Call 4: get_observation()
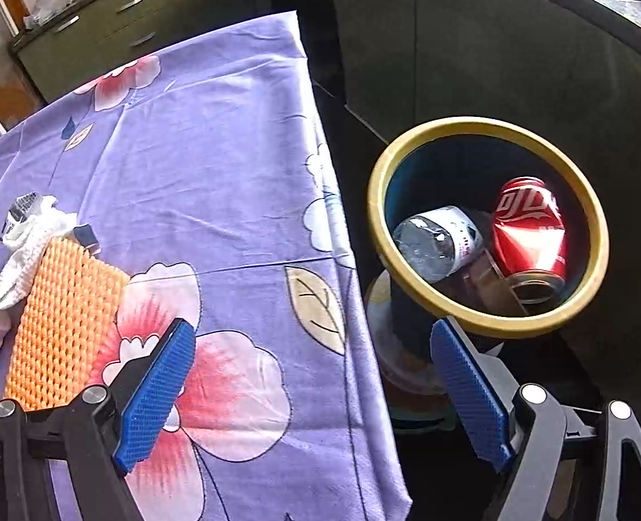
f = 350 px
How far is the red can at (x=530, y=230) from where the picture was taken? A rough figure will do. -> Approx. 27 cm.
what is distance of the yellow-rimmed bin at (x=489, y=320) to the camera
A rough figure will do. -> Approx. 22 cm.
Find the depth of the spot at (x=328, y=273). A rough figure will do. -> Approx. 20 cm.
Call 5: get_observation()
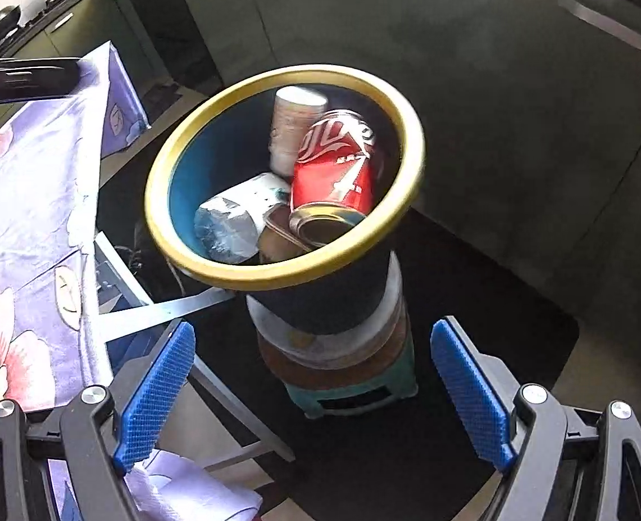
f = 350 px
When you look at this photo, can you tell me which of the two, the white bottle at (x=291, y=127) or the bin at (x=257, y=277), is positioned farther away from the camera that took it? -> The white bottle.
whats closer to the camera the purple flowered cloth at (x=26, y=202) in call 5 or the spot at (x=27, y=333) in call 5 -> The spot at (x=27, y=333) in call 5.
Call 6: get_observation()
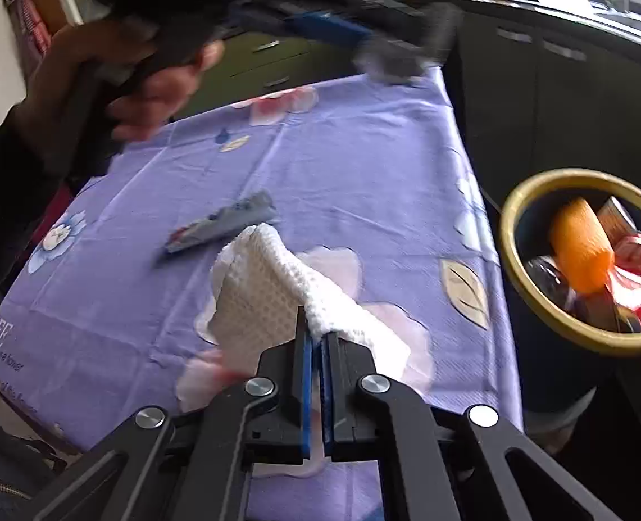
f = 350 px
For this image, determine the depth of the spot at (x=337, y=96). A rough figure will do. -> Approx. 48 cm.
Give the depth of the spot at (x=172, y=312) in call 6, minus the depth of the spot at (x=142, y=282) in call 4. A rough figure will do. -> 4 cm.
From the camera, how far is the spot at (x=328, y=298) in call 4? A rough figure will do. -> Approx. 20 cm.
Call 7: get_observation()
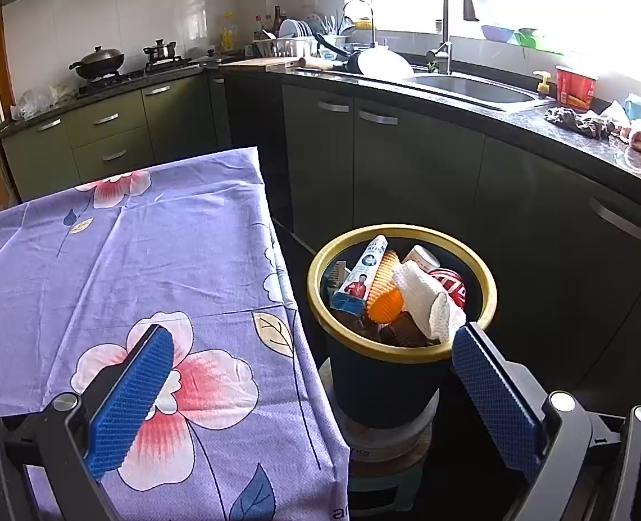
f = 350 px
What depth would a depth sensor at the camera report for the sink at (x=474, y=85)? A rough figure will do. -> Approx. 91 cm.
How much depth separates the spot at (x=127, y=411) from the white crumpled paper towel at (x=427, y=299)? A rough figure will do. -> Approx. 24 cm.
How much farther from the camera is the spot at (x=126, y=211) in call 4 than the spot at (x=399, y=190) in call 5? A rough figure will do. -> 4 cm.
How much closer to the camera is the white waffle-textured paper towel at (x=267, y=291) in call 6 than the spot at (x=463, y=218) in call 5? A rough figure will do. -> 62 cm.
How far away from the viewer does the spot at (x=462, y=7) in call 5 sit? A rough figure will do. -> Approx. 35 cm.
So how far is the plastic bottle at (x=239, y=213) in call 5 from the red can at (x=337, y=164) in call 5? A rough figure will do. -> Approx. 9 cm.
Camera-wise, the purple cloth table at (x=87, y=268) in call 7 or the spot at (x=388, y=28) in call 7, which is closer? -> The purple cloth table at (x=87, y=268) in call 7.
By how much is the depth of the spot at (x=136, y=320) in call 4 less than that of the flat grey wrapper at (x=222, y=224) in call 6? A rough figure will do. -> 9 cm.
